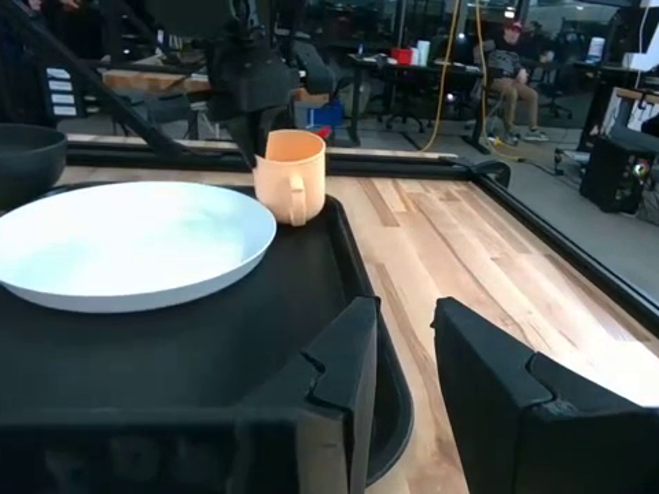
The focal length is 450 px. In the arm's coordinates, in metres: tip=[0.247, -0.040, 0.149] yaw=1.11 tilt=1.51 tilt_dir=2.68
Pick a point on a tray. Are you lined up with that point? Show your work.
Tray: pixel (140, 358)
Where the gripper would land if lowered straight down: below the picture
Error right in the picture ≈ -0.165 m
Error up in the picture ≈ 0.161 m
Picture right, in the arm's axes = (cos(yaw), sin(yaw)) = (cos(1.11), sin(1.11)) = (0.445, 0.896)
Picture up, in the arm's axes = (-sin(yaw), cos(yaw)) = (-0.896, 0.445)
Move = error right · picture right + error up · picture up = -0.165 · (0.445, 0.896) + 0.161 · (-0.896, 0.445) = (-0.218, -0.076) m
Target = tip + move = (0.247, -0.040) + (-0.218, -0.076) = (0.029, -0.116) m
Length of the move = √((-0.218)² + (-0.076)²) = 0.231 m
Lined up (within 0.02 m)? 0.231 ≥ 0.02, so no
